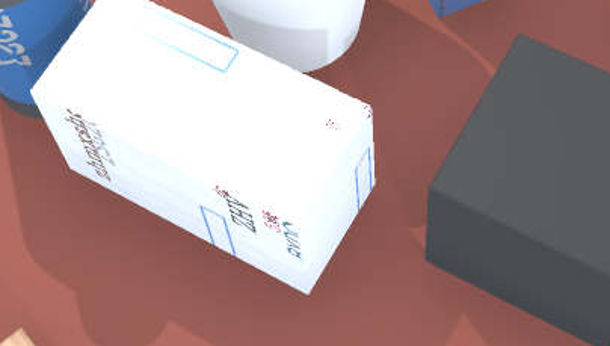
The box located at (563, 189) vs the spot at pixel (382, 173), which is nearer the lens? the box located at (563, 189)
How far is the spot at pixel (174, 29) from where the picture was taken? No need to be exact. 55 centimeters
Quick one: depth of the spot at pixel (157, 62)? No need to be exact. 54 centimeters
